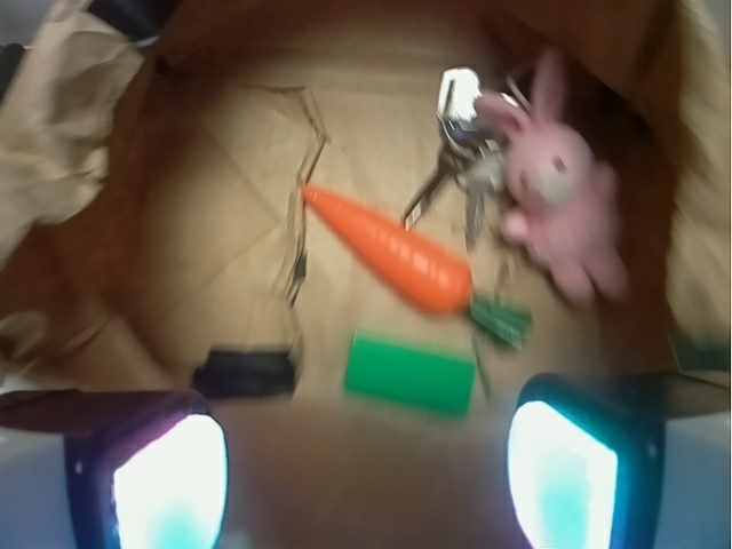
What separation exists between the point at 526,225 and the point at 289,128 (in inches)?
5.29

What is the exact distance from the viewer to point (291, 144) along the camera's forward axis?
8.13 inches

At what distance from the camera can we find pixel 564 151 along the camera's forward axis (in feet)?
0.532

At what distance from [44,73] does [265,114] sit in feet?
0.365

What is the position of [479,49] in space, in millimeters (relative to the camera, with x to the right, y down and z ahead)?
(70, -121, 191)

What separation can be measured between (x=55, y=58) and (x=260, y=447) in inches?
7.37

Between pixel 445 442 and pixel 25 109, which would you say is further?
pixel 445 442

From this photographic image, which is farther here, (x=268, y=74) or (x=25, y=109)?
(x=268, y=74)

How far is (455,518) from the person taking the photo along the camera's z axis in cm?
18.6

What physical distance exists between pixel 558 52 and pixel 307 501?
0.249 meters

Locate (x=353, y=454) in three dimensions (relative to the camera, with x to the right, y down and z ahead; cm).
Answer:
(0.3, 8.9, 19.0)

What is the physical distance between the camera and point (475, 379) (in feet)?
0.620

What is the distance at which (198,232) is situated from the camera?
20.5cm

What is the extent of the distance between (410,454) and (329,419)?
0.044 metres

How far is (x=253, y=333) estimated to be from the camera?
199 millimetres

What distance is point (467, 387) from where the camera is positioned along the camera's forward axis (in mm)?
186

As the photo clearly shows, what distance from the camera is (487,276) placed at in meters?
0.196

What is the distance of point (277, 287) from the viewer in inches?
7.90

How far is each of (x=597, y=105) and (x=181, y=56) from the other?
8.80 inches

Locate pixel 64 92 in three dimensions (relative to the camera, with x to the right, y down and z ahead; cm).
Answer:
(-9.9, -6.6, 12.2)
